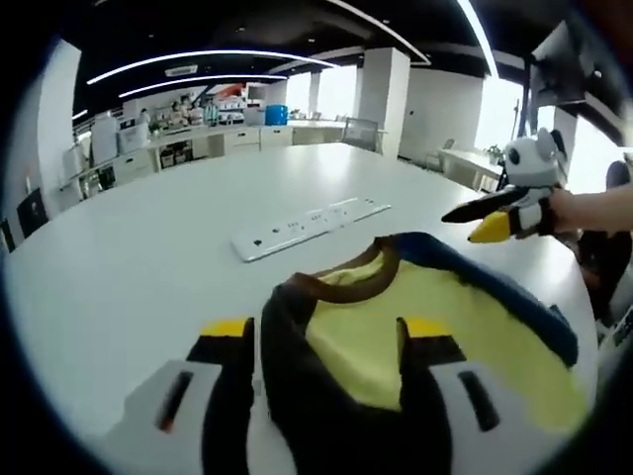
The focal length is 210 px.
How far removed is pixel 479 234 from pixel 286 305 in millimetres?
230

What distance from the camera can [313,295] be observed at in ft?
0.603

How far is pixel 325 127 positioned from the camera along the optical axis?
2.642m

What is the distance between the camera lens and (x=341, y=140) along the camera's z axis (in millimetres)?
2802

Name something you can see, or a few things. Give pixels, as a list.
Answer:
- garment (435, 317)
- white counter (129, 247)

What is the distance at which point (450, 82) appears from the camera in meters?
3.070

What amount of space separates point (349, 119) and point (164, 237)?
115.51 inches

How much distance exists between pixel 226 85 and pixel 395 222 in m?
6.740

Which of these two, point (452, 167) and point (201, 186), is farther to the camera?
point (452, 167)

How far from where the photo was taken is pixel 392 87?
3200 millimetres

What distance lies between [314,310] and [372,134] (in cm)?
279.5

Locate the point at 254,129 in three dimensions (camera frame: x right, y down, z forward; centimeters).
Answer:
(-71.8, -106.5, 187.4)

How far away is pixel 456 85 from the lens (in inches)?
118.59

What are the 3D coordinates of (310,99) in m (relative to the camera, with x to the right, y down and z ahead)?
(-0.429, -4.010, 5.352)

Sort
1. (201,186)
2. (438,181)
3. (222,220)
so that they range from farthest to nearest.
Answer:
(438,181) > (201,186) > (222,220)

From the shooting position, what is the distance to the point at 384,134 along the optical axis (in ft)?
11.981

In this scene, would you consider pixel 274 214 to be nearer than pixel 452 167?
Yes

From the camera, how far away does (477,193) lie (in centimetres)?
57.1
